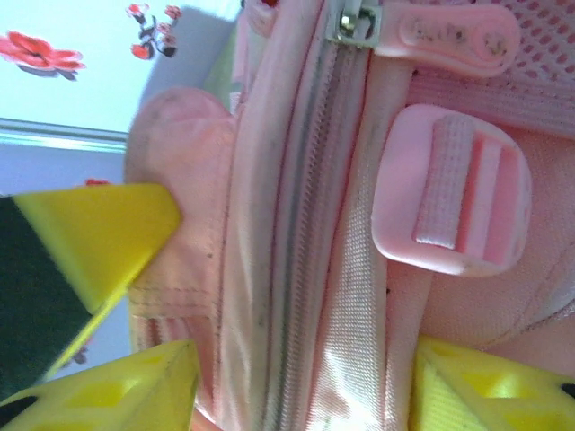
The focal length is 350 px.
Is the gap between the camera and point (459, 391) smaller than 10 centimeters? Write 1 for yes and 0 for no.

1

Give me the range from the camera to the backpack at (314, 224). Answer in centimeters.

Around 8.4 centimeters.

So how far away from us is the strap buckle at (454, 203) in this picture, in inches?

Somewhere near 2.9 inches.

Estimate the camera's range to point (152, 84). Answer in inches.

Around 23.1 inches.

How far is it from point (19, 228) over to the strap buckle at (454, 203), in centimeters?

About 10.1 centimeters.

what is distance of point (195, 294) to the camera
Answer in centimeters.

The camera is 10.0 centimeters from point (195, 294).

